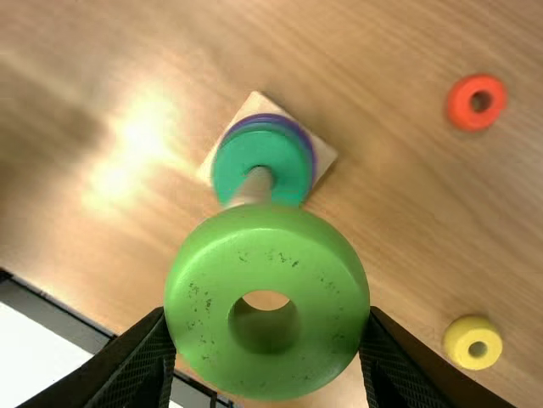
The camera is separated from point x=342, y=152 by 28.2 cm.
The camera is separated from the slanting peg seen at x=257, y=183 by 17.1 cm.
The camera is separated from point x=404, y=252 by 30.0 cm.
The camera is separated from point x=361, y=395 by 33.5 cm.
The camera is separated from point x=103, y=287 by 31.6 cm.
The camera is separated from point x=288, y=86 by 27.2 cm.
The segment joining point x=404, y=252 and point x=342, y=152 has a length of 10.8 cm.
